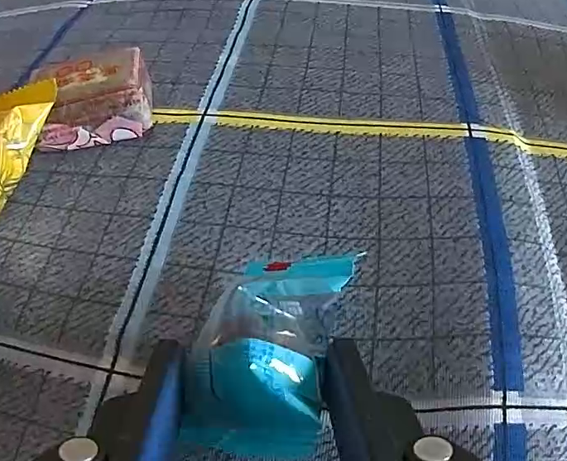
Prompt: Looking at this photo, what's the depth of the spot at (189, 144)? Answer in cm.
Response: 18.6

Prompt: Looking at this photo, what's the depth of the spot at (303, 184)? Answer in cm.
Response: 17.1

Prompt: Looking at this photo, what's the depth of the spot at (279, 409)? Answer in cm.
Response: 9.8

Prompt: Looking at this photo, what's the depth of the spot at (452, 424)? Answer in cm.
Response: 11.5

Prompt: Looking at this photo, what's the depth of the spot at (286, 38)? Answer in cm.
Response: 23.2

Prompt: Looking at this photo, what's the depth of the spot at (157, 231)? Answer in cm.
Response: 16.0

